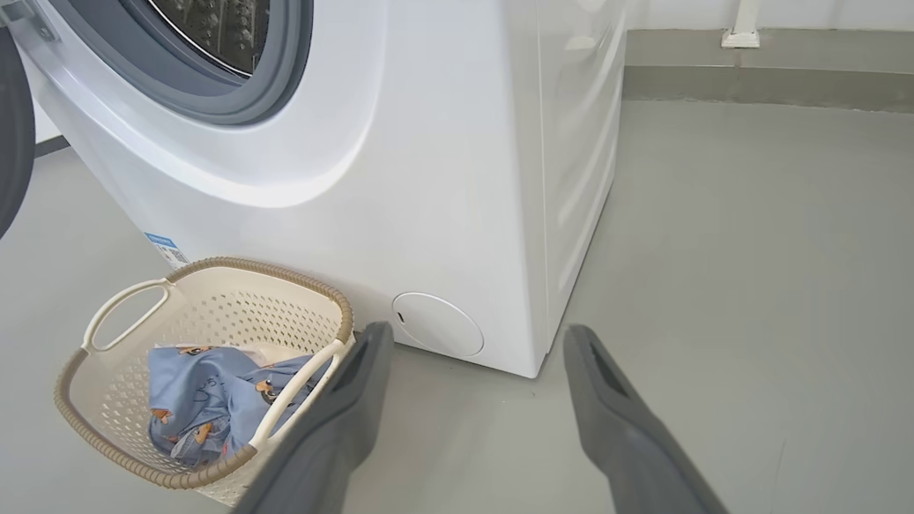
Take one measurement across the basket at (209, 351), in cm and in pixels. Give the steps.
Physical span ~ 22.9 cm
Opposite edges: (132, 472), (265, 264)
Apparent span = sqrt((265 - 132)**2 + (472 - 264)**2) = 247 px
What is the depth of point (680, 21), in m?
0.872
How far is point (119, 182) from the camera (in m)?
0.519
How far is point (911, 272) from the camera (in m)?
0.470
